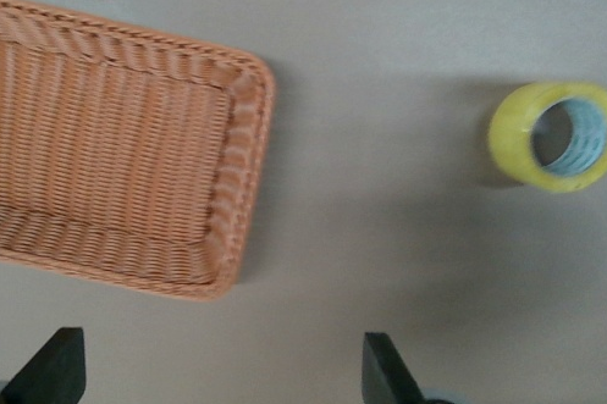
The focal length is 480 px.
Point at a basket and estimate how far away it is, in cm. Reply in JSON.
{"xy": [253, 186], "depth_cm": 44.7}
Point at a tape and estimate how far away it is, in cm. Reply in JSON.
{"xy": [512, 143], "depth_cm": 47.7}
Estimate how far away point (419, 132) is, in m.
0.509
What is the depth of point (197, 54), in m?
0.431
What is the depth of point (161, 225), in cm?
51.7
